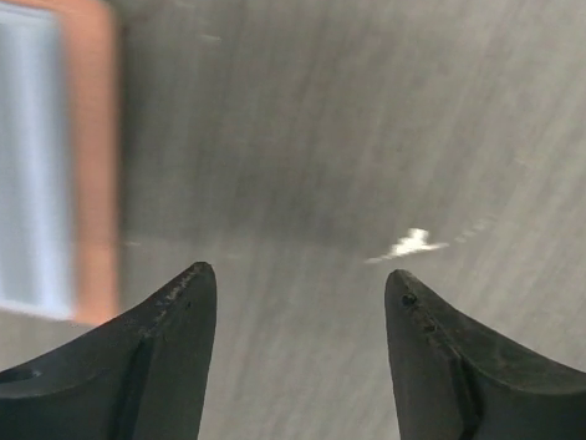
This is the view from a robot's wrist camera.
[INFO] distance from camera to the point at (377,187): 14.6 centimetres
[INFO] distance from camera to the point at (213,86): 13.4 centimetres
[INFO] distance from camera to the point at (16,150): 13.9 centimetres
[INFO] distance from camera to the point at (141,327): 9.9 centimetres
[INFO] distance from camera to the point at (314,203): 15.0 centimetres
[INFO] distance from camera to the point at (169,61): 13.2 centimetres
